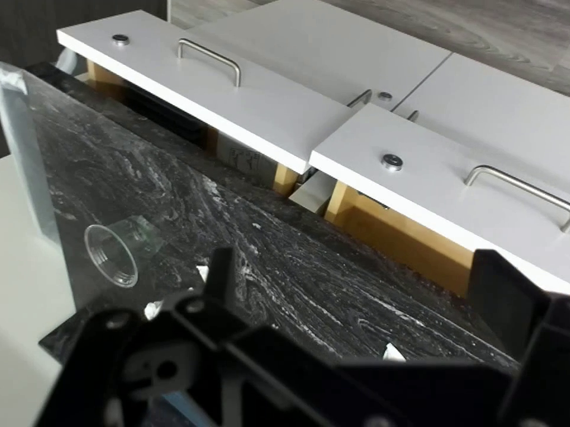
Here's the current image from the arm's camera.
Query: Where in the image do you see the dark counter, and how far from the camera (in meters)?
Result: x=295, y=267, 0.52 m
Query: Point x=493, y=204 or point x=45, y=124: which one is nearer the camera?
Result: Point x=493, y=204 is nearer the lens.
